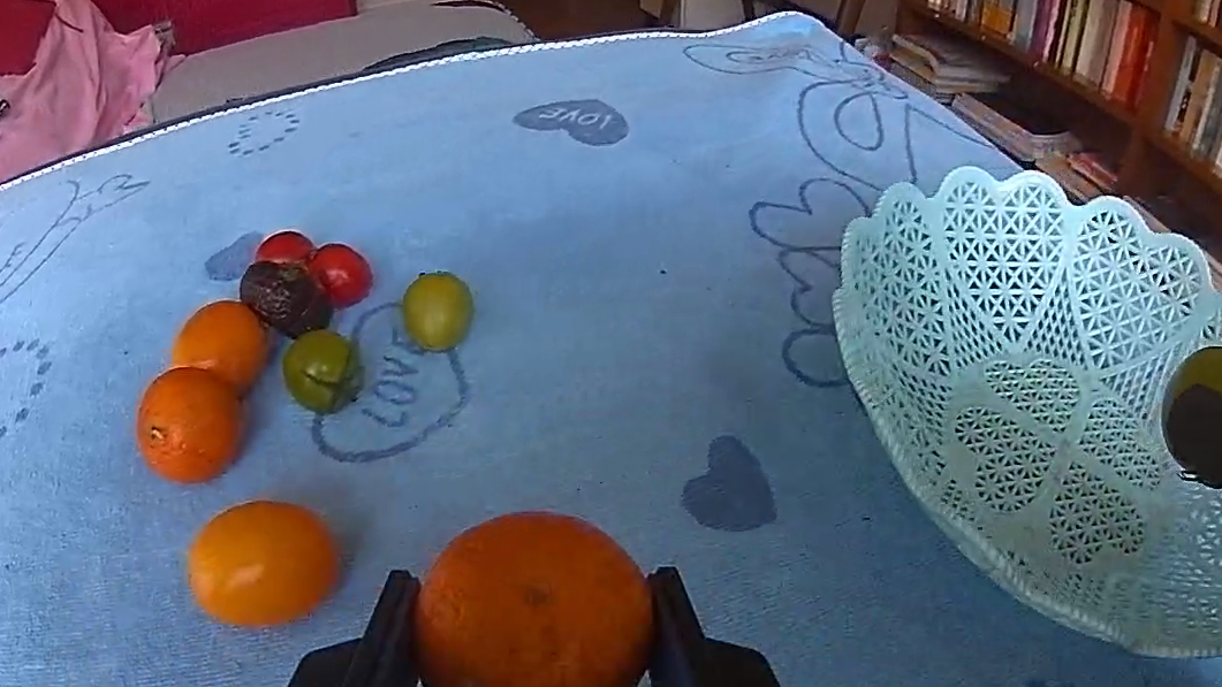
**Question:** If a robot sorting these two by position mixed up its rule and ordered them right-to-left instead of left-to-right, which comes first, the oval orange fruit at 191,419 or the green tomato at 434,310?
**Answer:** the green tomato

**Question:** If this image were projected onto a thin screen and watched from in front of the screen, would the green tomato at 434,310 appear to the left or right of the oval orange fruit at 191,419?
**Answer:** right

